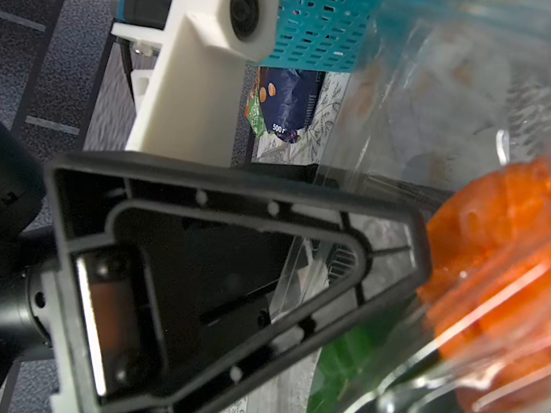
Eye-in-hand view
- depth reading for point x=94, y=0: 76.2 cm.
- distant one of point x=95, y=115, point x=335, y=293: Point x=95, y=115.
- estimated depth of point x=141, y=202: 10.3 cm.
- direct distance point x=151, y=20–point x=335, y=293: 11.0 cm.
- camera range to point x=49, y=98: 72.7 cm.
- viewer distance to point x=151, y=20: 14.5 cm.
